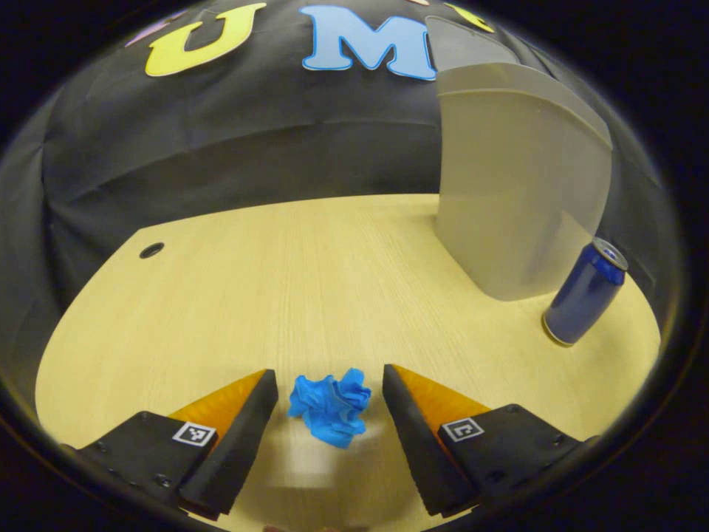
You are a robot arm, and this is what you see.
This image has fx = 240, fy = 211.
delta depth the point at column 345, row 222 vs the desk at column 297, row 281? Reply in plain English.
The gap is 13 cm.

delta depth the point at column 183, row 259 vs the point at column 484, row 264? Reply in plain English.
The gap is 6 cm.

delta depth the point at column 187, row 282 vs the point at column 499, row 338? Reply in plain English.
The gap is 6 cm.

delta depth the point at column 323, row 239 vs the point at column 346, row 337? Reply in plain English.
The gap is 14 cm.

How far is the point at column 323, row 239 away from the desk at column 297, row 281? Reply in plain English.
Somewhere around 11 cm.

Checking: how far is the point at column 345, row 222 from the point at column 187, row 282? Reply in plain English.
It comes to 27 cm.

